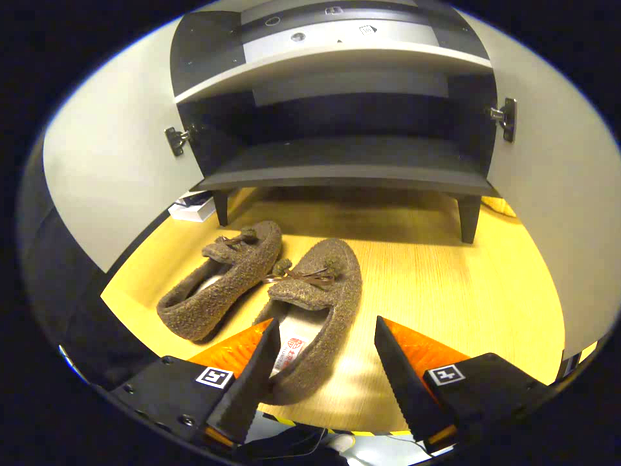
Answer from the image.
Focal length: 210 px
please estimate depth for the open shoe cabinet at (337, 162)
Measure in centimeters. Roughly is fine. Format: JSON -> {"result_cm": 29}
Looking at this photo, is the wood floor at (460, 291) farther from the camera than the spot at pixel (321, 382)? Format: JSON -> {"result": true}
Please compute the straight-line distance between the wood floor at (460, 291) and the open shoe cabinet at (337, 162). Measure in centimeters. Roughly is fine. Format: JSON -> {"result_cm": 27}
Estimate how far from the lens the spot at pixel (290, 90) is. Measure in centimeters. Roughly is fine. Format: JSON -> {"result_cm": 41}
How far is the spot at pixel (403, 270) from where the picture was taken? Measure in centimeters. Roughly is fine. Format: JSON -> {"result_cm": 27}
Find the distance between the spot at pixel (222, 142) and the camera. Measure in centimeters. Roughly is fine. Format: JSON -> {"result_cm": 38}
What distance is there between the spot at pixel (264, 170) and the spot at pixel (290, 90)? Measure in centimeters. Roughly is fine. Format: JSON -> {"result_cm": 32}
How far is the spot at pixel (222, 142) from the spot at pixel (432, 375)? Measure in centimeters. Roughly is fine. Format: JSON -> {"result_cm": 50}
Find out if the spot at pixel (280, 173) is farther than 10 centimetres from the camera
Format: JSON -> {"result": true}
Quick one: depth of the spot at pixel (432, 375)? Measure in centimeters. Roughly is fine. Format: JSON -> {"result_cm": 6}
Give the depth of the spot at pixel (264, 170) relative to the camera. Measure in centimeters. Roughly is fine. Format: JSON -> {"result_cm": 31}
